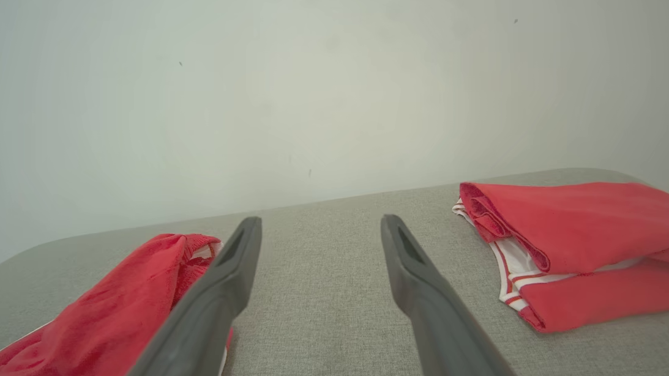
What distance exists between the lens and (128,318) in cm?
18.9

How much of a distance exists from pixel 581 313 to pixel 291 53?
20.64 inches

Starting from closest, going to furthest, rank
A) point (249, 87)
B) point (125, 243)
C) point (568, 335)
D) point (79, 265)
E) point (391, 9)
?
point (568, 335)
point (79, 265)
point (125, 243)
point (391, 9)
point (249, 87)

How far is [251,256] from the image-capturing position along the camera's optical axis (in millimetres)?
94

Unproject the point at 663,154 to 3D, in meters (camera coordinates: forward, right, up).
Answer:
(0.532, 0.604, 0.063)

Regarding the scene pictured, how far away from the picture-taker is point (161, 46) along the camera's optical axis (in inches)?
21.71

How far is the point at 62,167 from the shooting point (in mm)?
653

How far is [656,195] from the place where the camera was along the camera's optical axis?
27.9 centimetres

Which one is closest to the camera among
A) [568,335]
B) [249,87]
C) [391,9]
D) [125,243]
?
[568,335]

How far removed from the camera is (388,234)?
0.333ft

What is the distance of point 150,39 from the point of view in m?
0.548

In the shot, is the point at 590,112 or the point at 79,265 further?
the point at 590,112

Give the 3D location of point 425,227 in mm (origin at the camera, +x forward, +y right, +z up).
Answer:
(330, 101, -43)

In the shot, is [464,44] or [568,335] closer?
[568,335]

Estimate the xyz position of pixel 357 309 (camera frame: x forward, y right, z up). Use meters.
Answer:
(0.239, 0.019, -0.100)

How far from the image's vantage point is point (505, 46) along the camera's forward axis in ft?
1.647

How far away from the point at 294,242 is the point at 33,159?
708 millimetres

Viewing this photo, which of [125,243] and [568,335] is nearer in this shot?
[568,335]

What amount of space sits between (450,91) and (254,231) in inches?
20.52

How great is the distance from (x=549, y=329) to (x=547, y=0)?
0.513 metres

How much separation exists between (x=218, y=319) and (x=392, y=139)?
1.745 ft

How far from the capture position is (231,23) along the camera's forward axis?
0.529 meters

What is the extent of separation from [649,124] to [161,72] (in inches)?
34.56
